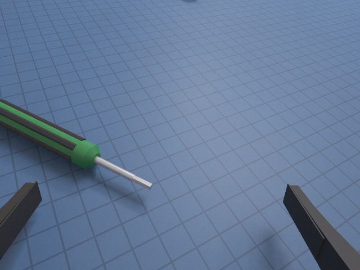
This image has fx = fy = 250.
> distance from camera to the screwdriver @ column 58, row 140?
roughly 127 mm
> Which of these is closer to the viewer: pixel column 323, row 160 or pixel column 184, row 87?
pixel column 323, row 160
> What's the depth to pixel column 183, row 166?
roughly 141 mm
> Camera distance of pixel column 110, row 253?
roughly 107 mm
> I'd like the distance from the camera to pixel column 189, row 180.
roughly 135 mm
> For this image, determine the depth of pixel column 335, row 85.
roughly 211 mm
